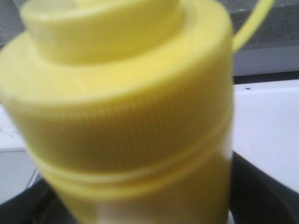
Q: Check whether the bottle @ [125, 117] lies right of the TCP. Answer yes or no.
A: No.
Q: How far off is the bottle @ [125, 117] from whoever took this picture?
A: About 204 mm.
